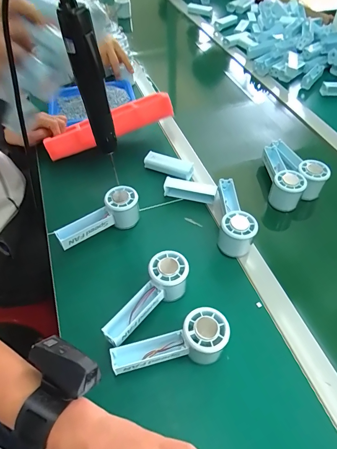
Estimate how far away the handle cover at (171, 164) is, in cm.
66.0
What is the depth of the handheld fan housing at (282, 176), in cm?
63.6
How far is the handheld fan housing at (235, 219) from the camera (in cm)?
55.7
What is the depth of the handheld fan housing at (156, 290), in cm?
45.4
